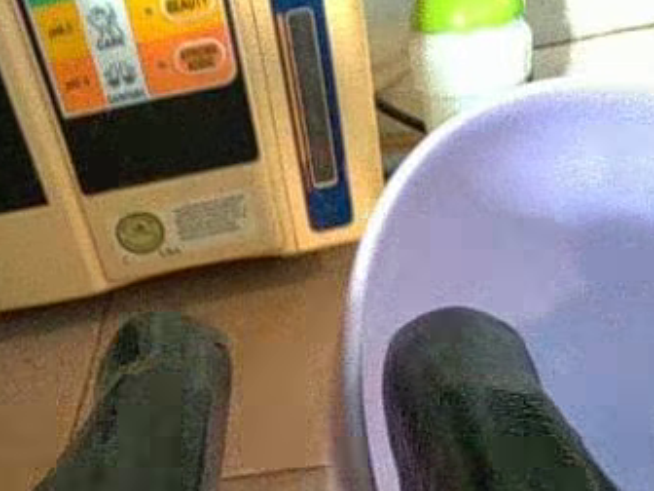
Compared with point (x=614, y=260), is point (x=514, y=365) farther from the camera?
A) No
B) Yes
A
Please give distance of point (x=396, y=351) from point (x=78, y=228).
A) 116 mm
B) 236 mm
B
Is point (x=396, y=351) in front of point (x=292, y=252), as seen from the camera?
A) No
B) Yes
B
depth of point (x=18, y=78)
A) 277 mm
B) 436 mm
A
